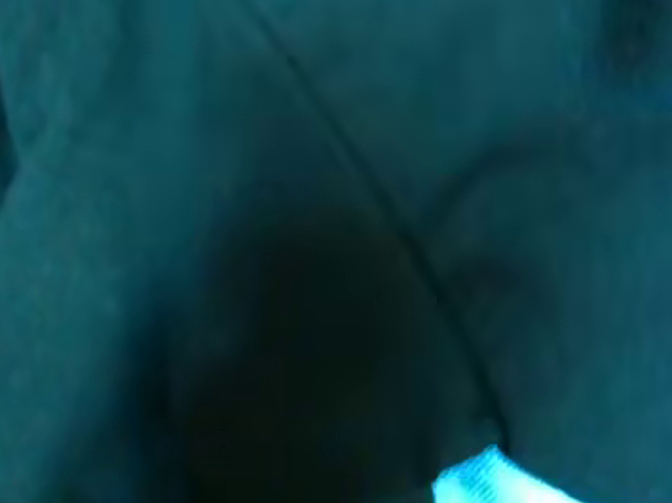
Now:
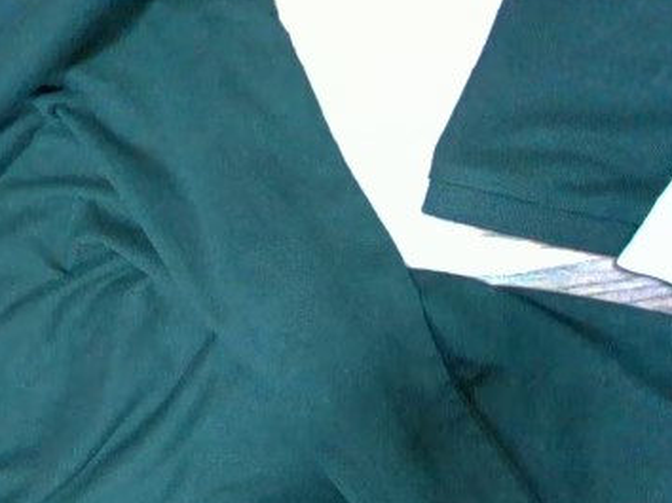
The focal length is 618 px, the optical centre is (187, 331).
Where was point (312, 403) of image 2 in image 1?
out of view
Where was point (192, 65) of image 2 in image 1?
out of view
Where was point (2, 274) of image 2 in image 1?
out of view
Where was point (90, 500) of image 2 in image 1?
out of view
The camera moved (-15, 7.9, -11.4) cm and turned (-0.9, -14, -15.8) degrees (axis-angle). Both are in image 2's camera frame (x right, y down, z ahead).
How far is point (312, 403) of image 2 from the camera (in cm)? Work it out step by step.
Match in image 1: out of view, so can't triangulate
Depth by eye ~ 29.7 cm
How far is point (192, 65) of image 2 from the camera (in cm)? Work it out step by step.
Match in image 1: out of view, so can't triangulate
Depth by eye ~ 29.9 cm
